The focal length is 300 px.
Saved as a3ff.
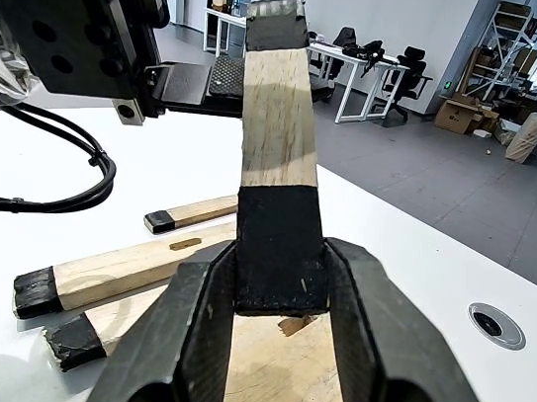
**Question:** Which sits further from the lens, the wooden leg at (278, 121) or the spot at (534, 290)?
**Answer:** The spot at (534, 290) sits farther back.

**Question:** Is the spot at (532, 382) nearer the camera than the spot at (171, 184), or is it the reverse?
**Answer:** The spot at (532, 382) sits closer.

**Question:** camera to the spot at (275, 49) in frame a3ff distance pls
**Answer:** Approximately 5.6 inches.

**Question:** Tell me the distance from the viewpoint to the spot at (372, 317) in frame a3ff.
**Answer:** I'd say 2.3 inches.

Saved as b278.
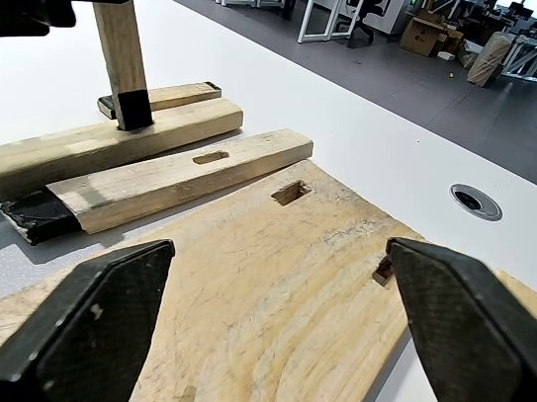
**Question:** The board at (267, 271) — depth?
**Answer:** 6.3 inches from the camera.

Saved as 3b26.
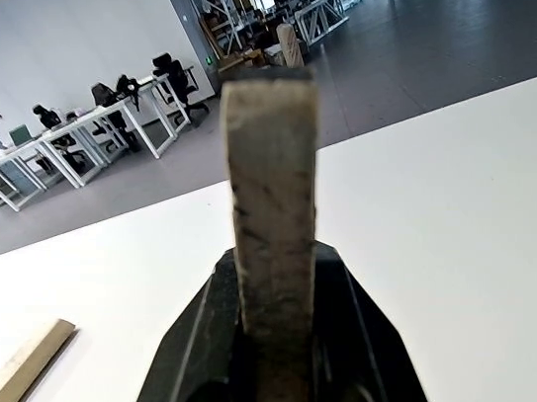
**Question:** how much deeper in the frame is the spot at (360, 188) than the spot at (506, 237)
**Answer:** 4.5 inches more distance.

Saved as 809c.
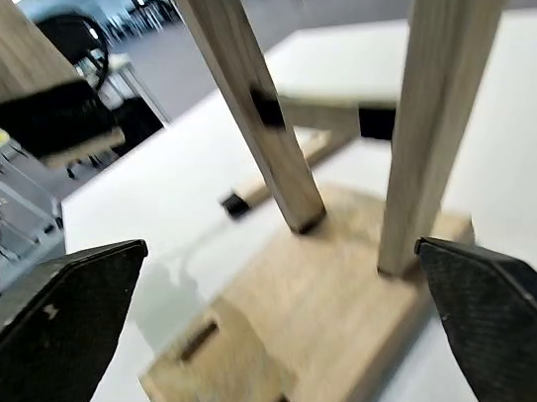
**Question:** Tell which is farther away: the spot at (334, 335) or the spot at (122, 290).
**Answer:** The spot at (334, 335) is the more distant one.

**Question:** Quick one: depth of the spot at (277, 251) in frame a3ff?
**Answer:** The depth is 3.8 inches.

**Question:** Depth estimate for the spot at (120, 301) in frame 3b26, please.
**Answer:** The spot at (120, 301) in frame 3b26 sits about 12.4 inches away.

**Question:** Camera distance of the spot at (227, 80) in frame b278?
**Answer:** Approximately 16.3 inches.

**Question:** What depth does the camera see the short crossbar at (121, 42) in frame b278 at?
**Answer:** 8.4 inches or so.

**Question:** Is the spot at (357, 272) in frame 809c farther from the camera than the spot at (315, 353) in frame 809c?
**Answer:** yes

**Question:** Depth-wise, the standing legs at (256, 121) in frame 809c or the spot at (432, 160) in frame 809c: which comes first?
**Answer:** The spot at (432, 160) in frame 809c, it seems.

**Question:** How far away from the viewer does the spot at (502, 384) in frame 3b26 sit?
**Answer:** Depth: 5.1 inches.

